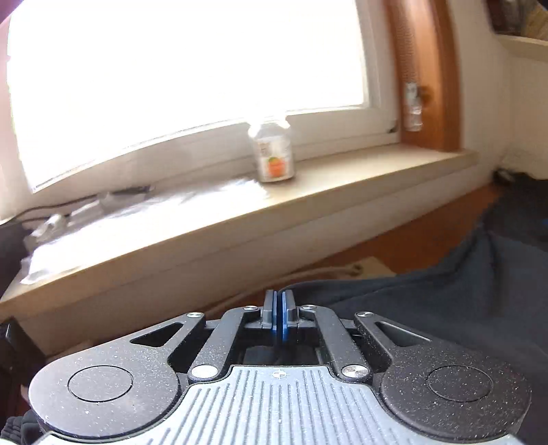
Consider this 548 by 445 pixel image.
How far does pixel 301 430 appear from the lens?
40mm

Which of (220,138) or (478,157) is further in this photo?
(478,157)

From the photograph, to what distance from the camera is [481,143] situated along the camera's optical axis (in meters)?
0.463

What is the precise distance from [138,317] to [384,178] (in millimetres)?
320

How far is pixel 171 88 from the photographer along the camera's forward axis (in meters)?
0.277

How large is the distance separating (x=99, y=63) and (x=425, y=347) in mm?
407

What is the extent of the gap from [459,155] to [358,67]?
243mm

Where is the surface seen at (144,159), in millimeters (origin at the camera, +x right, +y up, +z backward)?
(-166, 88, -272)

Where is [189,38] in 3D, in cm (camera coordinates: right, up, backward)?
(-12.4, 26.2, -26.0)

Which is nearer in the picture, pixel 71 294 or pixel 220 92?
pixel 71 294

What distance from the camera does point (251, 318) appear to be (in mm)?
97

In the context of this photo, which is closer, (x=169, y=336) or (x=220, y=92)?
(x=169, y=336)

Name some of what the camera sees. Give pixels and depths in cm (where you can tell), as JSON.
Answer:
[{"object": "window pane", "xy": [191, 82]}, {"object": "small bottle", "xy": [274, 154], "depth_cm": 27.3}]

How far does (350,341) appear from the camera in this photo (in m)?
0.073

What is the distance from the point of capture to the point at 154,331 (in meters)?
0.076

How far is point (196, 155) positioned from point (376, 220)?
0.267 m

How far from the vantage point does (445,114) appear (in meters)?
0.348

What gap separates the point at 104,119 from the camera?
0.249 metres
